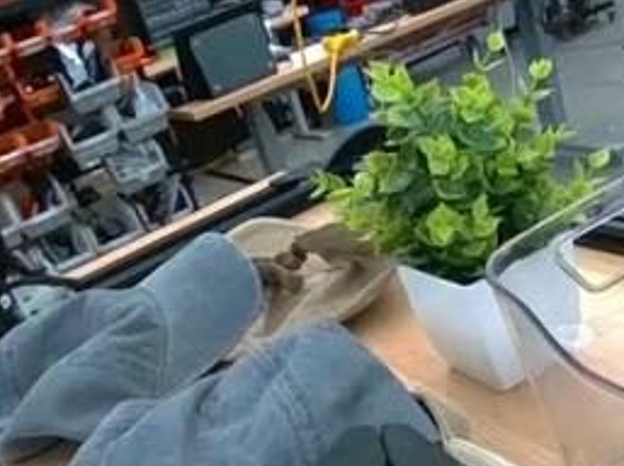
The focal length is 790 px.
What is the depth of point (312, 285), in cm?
54.4
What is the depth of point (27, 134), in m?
2.385
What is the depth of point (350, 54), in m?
2.532
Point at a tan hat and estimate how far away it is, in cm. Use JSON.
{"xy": [326, 273], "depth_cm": 56.2}
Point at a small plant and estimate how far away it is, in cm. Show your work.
Location: (450, 188)
Opposite edges: (385, 63), (514, 234)
Size in pixels = √((514 − 385)² + (234 − 63)²) = 214 px
Physical size ≈ 9.7 cm
Distance = focal length × physical size / size in pixels = 790 × 9.7 / 214 = 35.8 cm
